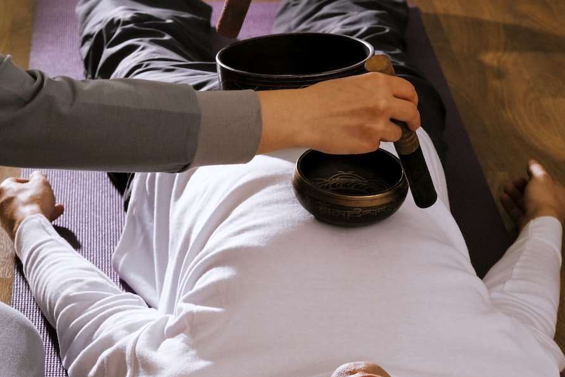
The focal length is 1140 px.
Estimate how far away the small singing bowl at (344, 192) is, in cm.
146.5
